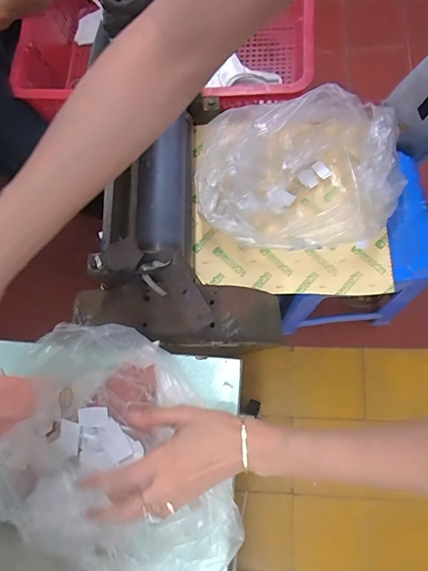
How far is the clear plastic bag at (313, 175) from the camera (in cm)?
72.8
